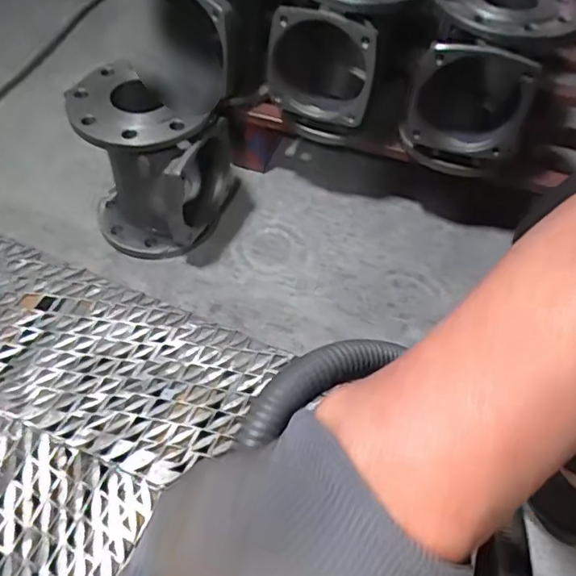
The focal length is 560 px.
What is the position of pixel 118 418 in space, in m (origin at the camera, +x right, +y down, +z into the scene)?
(-0.151, 0.116, 0.498)

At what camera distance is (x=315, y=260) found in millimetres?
892

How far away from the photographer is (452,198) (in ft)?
3.056

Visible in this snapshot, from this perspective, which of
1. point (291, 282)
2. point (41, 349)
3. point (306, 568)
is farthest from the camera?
point (291, 282)

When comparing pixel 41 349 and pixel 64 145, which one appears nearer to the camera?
pixel 41 349

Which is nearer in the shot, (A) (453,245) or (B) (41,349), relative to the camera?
(B) (41,349)

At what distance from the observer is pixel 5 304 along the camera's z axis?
1.837 feet

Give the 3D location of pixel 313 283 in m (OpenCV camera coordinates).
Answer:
(0.039, -0.007, 0.868)

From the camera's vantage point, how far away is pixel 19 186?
37.04 inches

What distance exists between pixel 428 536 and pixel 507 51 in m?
0.680

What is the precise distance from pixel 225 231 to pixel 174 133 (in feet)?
0.734

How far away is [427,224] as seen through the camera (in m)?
0.990

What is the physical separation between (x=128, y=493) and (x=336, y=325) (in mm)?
430

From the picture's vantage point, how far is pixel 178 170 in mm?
709

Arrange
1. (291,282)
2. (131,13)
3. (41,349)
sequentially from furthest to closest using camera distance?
(131,13)
(291,282)
(41,349)

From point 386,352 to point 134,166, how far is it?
0.583 metres

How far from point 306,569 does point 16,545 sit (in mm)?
366

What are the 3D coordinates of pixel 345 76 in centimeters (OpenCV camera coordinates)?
(9.2, -33.8, 89.1)

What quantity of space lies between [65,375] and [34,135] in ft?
2.217

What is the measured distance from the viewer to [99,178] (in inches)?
37.12

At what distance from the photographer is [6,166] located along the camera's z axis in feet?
3.179

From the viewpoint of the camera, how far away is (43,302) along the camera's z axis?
1.847 ft

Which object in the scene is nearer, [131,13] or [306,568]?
[306,568]
